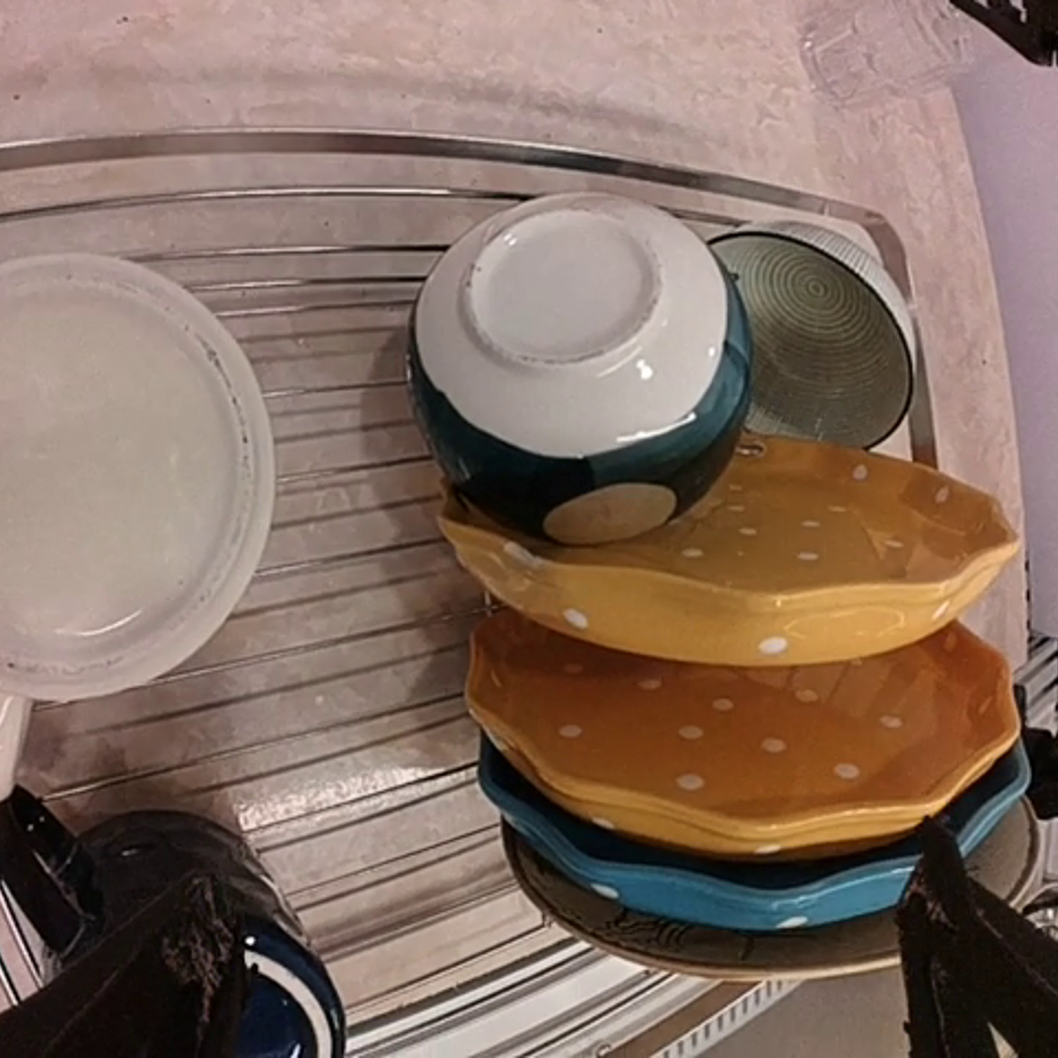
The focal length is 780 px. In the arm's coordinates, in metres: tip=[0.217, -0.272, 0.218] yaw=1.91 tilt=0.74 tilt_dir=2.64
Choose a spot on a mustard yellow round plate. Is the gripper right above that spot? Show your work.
Mustard yellow round plate: at (825, 552)
Going straight down, the gripper lands at: (239, 681)
Error right in the image ≈ 0.151 m
Error up in the image ≈ 0.044 m
Image right, in the arm's axes = (cos(yaw), sin(yaw)) = (cos(1.91), sin(1.91)) = (-0.333, 0.943)
Image up, in the arm's axes = (-sin(yaw), cos(yaw)) = (-0.943, -0.333)
Move = error right × image right + error up × image up = 0.151 × (-0.333, 0.943) + 0.044 × (-0.943, -0.333) = (-0.092, 0.128) m
Target = tip + move = (0.217, -0.272) + (-0.092, 0.128) = (0.125, -0.144) m
Distance to move = √((-0.092)² + 0.128²) = 0.158 m
Lined up (within 0.02 m)? 0.158 ≥ 0.02, so no
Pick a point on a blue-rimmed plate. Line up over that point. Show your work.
Blue-rimmed plate: at (765, 898)
Going straight down, the gripper lands at: (239, 681)
Error right in the image ≈ 0.085 m
Error up in the image ≈ -0.039 m
Image right, in the arm's axes = (cos(yaw), sin(yaw)) = (cos(1.91), sin(1.91)) = (-0.333, 0.943)
Image up, in the arm's axes = (-sin(yaw), cos(yaw)) = (-0.943, -0.333)
Move = error right × image right + error up × image up = 0.085 × (-0.333, 0.943) + (-0.039) × (-0.943, -0.333) = (0.008, 0.093) m
Target = tip + move = (0.217, -0.272) + (0.008, 0.093) = (0.225, -0.179) m
Distance to move = √(0.008² + 0.093²) = 0.093 m
Lined up before moving (within 0.02 m)? 0.093 ≥ 0.02, so no
